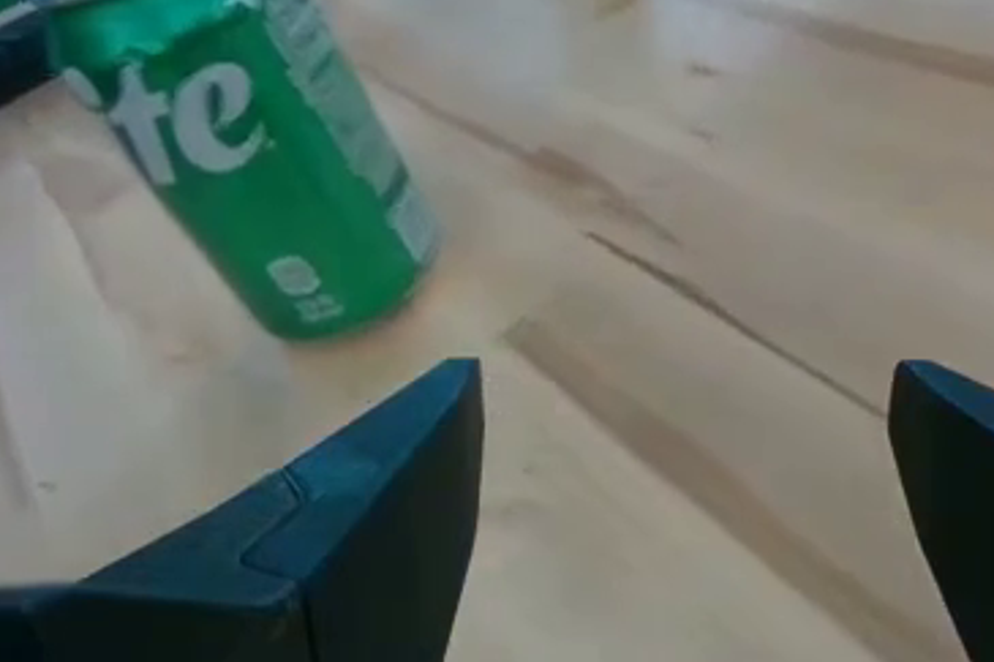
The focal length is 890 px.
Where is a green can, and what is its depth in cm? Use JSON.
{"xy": [191, 44], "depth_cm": 20.6}
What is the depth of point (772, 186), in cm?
27.5
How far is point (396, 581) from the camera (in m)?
0.07
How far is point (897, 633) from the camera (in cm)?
17.2
